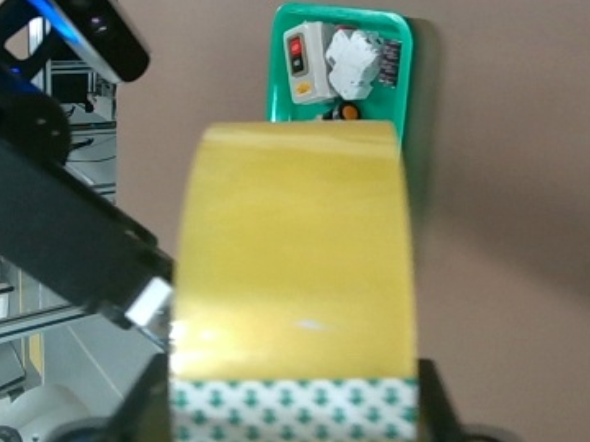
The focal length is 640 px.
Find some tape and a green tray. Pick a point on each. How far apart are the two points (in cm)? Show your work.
Tape: pixel (292, 360), depth ≈ 12.7 cm
Green tray: pixel (387, 102), depth ≈ 77.0 cm
Offset in the image plane ≈ 12.8 cm
Depth offset = 77.0 - 12.7 = 64.3 cm
Total distance = sqrt(offset in the image plane^2 + depth offset^2) = sqrt(12.8^2 + 64.3^2) = 65.6 cm
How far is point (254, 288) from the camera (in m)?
0.13
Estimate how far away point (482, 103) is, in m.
0.68
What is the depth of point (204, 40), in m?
1.09
